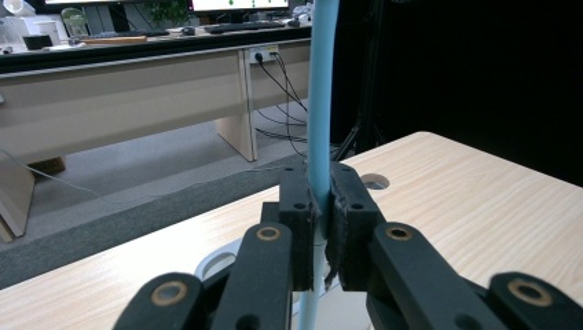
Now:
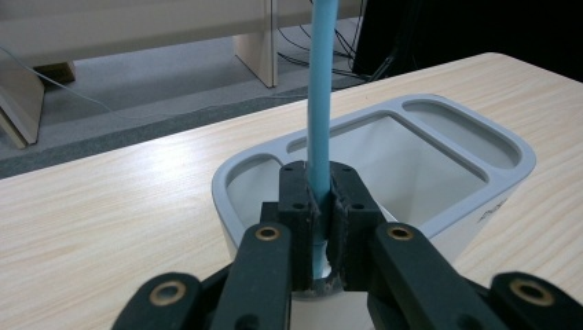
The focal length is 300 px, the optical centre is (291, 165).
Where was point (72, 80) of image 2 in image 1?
[62, 169]
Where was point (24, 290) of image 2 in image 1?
out of view
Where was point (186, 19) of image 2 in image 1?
[171, 110]
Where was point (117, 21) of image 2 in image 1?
[109, 117]
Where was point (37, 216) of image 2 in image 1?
[58, 309]
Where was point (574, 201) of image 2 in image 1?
[473, 253]
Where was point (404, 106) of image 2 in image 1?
hidden
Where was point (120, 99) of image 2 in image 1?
[109, 184]
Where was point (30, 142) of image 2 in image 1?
[18, 235]
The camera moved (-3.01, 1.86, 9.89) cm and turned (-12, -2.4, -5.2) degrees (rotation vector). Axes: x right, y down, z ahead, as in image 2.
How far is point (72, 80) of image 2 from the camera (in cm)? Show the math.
Same point in image 1: (62, 169)
Lens distortion: small
With the camera's turn undone = (62, 169) rotated by (12, 2.4, 5.2) degrees = (79, 86)
Parallax in x = 79 - 72 = 7 px, too small to triangulate
Depth by eye ≈ 176.1 cm
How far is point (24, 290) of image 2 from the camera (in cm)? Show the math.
Same point in image 1: out of view, so can't triangulate
Depth by eye ≈ 20.3 cm
